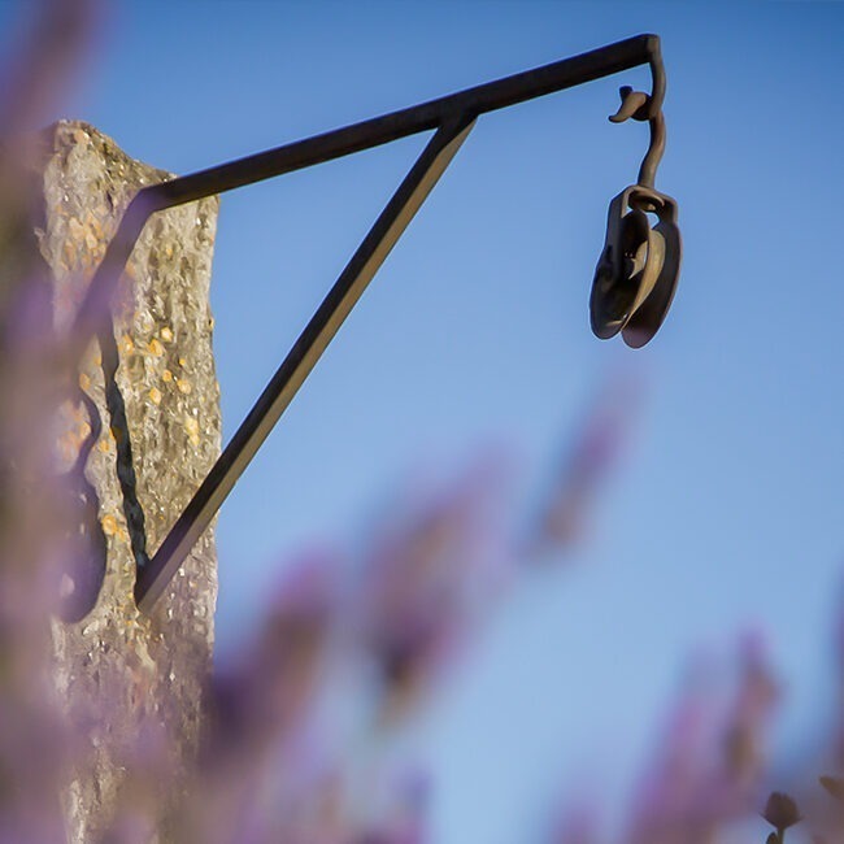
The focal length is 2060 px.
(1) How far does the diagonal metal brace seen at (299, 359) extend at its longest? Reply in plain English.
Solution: At full length, the diagonal metal brace seen at (299, 359) measures close to 0.70 meters.
